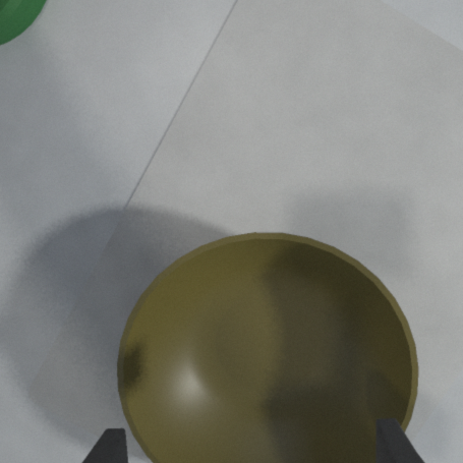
Could you estimate how far the bowl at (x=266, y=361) is from the fingertips of the gripper in centimetres? Just the number.
Answer:
8.8
Lateral offset direction of the spot at (x=94, y=137) relative to the TCP: left or right?
Answer:
left
As viewed from the wrist camera, by how much is the spot at (x=94, y=137) above or below the gripper's line in centimetres? Just the number. Use signs: + is down.
Answer:
-11.0
